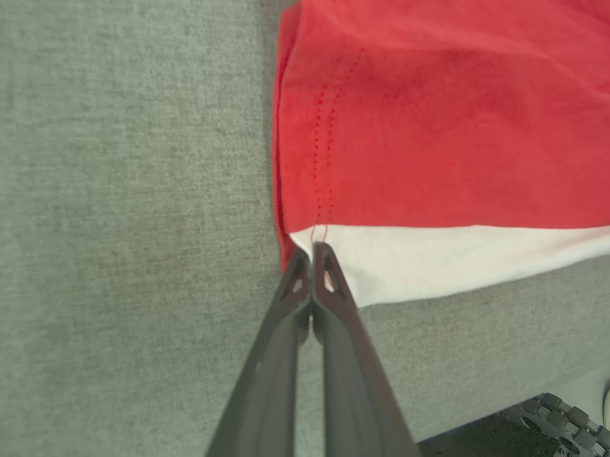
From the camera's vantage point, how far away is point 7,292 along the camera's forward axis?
0.075 m

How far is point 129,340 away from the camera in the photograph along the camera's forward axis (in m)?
0.085

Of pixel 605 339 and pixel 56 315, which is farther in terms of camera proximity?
pixel 605 339

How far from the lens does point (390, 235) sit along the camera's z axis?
10.9 centimetres

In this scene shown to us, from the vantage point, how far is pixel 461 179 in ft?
0.380

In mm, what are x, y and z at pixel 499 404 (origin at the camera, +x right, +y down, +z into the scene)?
(93, 84, 145)

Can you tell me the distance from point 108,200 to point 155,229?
1.4 cm

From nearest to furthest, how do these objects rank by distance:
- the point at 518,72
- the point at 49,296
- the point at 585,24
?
1. the point at 49,296
2. the point at 518,72
3. the point at 585,24

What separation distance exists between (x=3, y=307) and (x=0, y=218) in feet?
0.073

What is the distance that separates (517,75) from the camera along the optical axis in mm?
115

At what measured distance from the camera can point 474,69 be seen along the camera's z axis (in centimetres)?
10.9

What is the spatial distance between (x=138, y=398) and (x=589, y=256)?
18.8 cm

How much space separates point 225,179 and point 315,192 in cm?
2.8

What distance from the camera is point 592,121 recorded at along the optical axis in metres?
0.134

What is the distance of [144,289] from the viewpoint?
85 mm

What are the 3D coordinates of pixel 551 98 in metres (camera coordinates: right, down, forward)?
(0.104, -0.055, 0.124)

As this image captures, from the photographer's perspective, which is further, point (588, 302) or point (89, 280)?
point (588, 302)

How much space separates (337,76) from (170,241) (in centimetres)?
7.1

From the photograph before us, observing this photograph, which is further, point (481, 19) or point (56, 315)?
point (481, 19)

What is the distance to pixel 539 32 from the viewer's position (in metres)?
0.127

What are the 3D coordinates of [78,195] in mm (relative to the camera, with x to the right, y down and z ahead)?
(-59, -8, 79)

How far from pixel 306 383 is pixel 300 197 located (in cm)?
6.2

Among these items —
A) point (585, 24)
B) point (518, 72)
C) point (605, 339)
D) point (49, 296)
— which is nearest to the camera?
point (49, 296)
